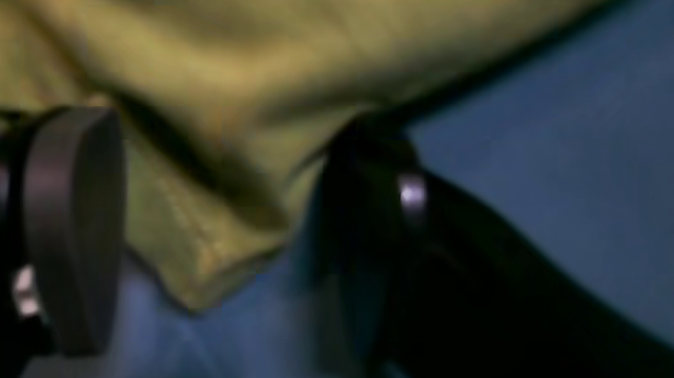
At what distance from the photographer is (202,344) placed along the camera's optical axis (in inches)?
5.11

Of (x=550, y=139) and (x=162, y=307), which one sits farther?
(x=162, y=307)

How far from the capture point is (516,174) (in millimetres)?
110

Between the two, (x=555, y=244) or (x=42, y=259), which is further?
(x=555, y=244)

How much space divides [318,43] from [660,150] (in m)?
0.058

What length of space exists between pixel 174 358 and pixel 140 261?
0.96 inches

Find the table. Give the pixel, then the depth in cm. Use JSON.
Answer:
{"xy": [652, 170], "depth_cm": 10.5}

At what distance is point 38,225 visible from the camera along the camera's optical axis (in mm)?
75

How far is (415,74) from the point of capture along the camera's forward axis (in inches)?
3.90

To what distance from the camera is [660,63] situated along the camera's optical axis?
0.104m

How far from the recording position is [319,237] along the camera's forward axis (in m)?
0.115

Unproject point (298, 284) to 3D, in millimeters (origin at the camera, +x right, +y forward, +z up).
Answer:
(-9, 121, -20)

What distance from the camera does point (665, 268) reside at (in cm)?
10.4

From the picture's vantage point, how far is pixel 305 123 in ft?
0.325

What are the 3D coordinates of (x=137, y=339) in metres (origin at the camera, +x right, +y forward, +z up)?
(-0.049, 0.135, -0.037)
